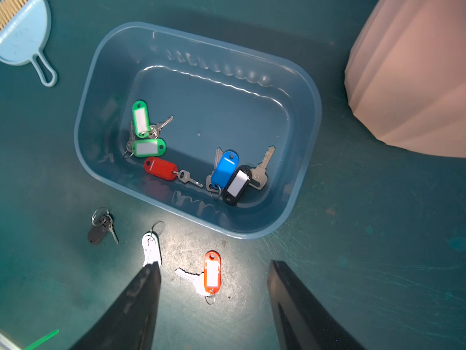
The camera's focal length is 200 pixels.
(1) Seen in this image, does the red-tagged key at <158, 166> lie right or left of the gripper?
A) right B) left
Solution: B
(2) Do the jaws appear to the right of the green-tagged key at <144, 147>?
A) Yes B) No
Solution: A
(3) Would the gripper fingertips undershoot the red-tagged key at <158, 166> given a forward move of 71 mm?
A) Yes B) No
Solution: A
